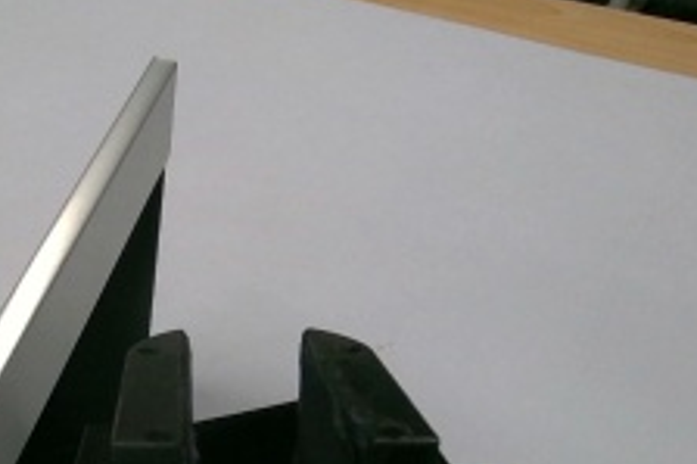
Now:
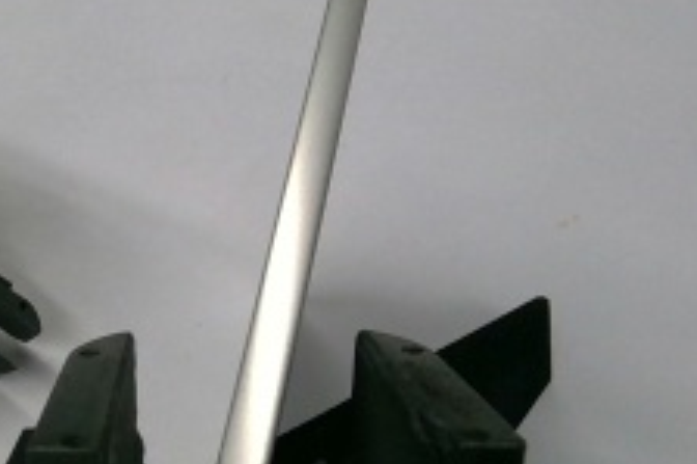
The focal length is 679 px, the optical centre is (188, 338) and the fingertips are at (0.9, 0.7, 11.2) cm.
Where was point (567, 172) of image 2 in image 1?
[389, 305]
